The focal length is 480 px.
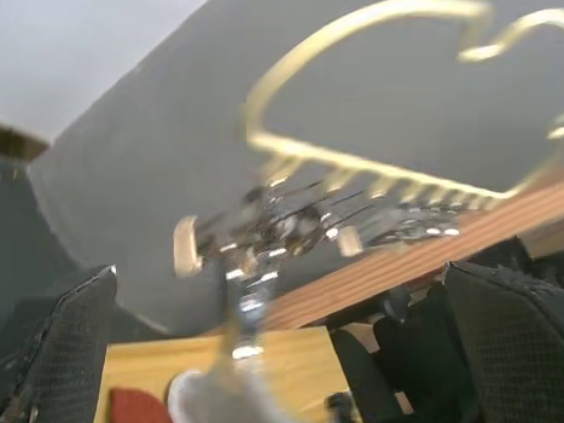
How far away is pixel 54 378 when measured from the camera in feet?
0.219

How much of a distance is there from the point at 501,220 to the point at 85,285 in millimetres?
521

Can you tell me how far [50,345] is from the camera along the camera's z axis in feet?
0.214

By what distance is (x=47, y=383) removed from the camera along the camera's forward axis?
0.064m

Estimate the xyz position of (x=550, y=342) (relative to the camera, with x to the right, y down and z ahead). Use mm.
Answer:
(40, 20, 72)

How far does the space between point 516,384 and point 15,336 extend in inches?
3.20

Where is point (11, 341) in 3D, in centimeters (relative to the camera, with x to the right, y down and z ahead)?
(-3.9, 1.9, 6.4)

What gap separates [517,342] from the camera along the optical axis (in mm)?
81

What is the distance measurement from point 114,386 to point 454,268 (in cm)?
30.3

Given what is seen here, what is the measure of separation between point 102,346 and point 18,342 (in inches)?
1.25

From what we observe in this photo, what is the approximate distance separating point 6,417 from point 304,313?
56.7 centimetres

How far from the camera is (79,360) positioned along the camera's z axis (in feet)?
0.256

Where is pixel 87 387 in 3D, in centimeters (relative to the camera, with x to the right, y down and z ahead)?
(-3.6, 3.3, 8.3)

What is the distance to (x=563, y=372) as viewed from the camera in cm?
6.9

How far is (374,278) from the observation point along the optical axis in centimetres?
57.5

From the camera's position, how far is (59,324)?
69 mm

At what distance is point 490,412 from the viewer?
9.1cm

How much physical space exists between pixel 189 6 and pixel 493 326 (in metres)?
1.006
